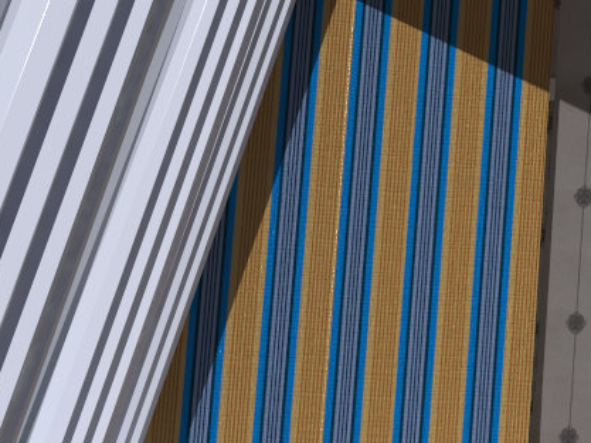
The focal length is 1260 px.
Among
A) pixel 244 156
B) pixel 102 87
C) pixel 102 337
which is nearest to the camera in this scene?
pixel 102 87

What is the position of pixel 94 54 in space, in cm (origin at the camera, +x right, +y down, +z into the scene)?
(-25, -21, 161)

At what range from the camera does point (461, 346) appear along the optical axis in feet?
15.2

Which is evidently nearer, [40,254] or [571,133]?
[40,254]

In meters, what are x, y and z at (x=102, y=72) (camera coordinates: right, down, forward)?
(-0.24, -0.19, 1.62)

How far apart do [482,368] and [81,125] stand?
3.25 meters

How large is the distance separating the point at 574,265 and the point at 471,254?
402 mm

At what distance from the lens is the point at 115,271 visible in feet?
10.2

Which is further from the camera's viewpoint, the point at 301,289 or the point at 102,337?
the point at 301,289

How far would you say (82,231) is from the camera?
1.65 m

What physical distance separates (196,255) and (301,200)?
0.43 metres

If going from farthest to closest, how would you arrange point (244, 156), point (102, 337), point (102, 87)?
point (244, 156), point (102, 337), point (102, 87)

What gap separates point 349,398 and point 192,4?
3.74m

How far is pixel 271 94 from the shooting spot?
15.2 ft

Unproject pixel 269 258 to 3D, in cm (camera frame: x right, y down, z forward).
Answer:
(-9, 13, 464)

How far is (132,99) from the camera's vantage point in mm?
1649

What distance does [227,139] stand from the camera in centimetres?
454

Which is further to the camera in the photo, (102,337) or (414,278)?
(414,278)

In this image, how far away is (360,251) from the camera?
4640 mm

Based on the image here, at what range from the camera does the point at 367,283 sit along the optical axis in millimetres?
4643

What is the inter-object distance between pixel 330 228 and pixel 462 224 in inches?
19.2

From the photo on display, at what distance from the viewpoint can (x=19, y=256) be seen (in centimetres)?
161

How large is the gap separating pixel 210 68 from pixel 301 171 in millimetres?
1559
